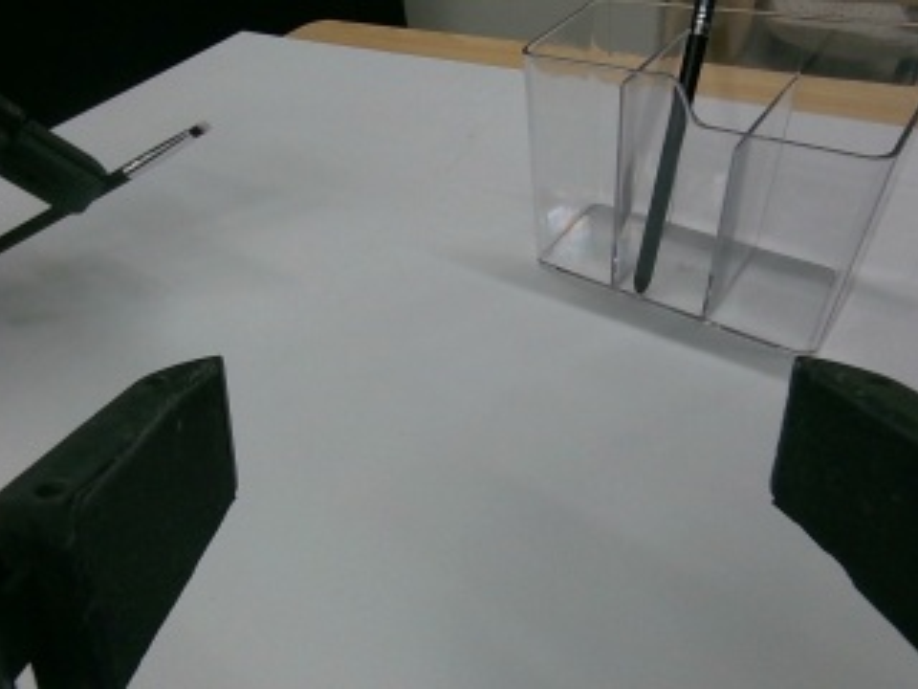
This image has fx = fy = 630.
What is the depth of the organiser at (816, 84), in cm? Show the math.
Physical size ≈ 12.7 cm
Opposite edges: (531, 160), (888, 190)
Size in the image = √((888 - 531)² + (190 - 160)²) = 358 px
Distance from the camera = focal length · physical size / size in the image = 630 · 12.7 / 358 = 22.3 cm
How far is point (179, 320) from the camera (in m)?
0.313
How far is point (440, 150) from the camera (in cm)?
39.5
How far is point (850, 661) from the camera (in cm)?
16.5
